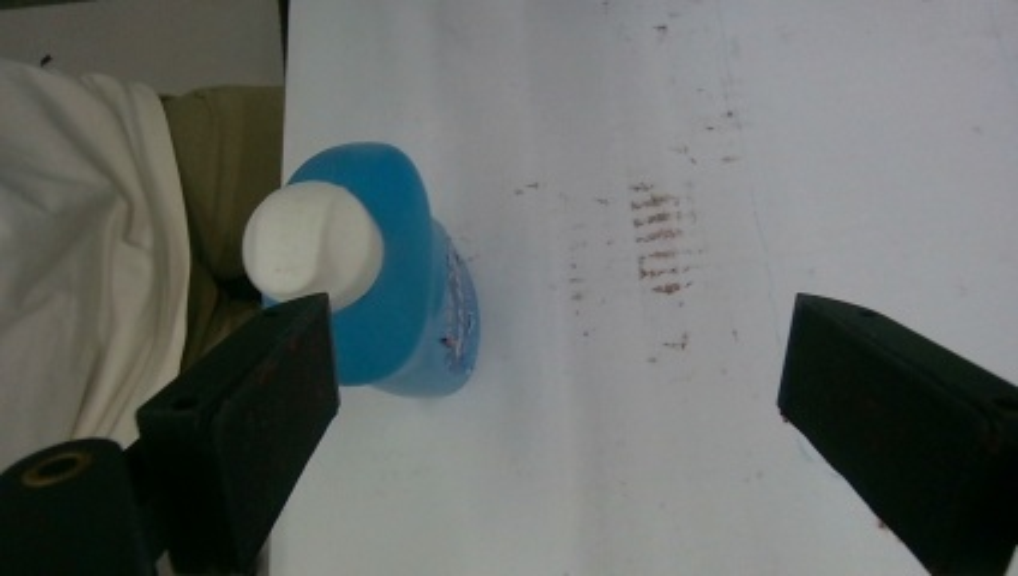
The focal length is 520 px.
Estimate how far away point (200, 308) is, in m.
0.427
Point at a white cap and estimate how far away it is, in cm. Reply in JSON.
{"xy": [313, 238], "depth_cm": 11.9}
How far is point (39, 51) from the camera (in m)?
1.102
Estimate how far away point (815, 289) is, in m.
0.313
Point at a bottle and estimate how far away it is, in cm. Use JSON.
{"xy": [344, 238], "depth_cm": 12.5}
